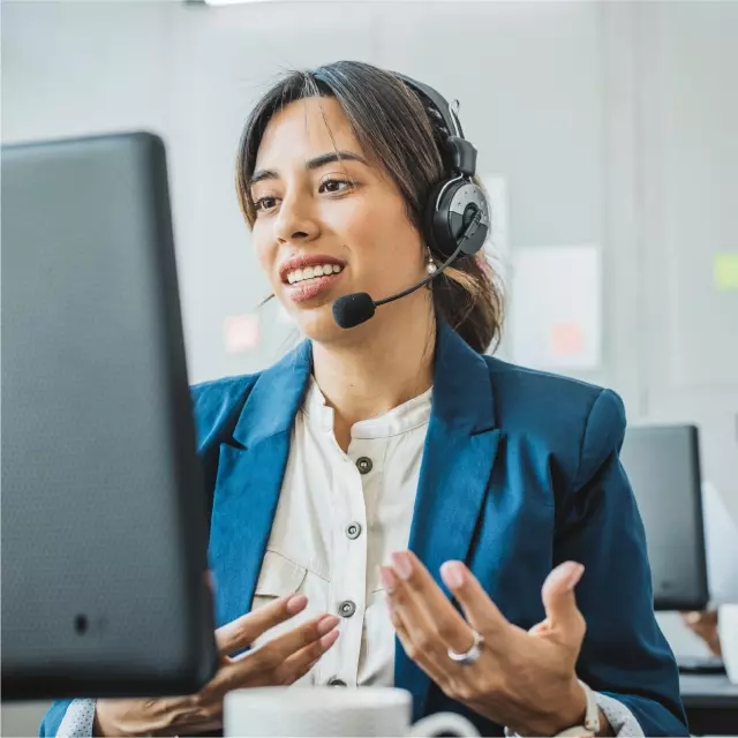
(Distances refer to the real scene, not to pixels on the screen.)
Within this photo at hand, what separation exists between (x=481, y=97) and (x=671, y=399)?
1082 millimetres

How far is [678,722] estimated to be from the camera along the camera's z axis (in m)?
1.07

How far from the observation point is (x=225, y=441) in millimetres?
1318

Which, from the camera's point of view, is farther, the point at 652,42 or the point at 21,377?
the point at 652,42

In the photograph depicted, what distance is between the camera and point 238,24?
352 cm

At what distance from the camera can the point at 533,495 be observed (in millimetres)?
1185

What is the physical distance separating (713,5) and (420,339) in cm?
241

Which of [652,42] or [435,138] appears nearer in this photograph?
[435,138]

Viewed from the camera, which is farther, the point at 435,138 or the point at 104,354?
the point at 435,138

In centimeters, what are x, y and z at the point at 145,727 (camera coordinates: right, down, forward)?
(-17, 28, 86)

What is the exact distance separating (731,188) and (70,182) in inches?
117

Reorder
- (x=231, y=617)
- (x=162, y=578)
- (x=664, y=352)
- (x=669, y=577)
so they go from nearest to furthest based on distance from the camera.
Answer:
(x=162, y=578) < (x=231, y=617) < (x=669, y=577) < (x=664, y=352)

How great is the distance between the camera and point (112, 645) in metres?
0.62

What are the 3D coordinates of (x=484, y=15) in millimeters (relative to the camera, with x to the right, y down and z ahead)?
(357, -1089, 3391)

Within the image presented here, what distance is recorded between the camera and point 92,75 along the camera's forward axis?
350 centimetres

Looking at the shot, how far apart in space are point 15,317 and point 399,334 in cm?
73

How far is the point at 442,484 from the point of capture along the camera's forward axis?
3.95ft

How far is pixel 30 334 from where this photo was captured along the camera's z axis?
0.64 metres

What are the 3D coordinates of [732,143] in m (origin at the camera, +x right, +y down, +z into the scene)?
(1.09, -0.67, 3.29)

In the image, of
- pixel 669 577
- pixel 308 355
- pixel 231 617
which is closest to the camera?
pixel 231 617

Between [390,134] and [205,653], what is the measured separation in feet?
2.67

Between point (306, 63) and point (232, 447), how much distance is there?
2.41 meters

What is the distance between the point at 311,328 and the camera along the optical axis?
124cm
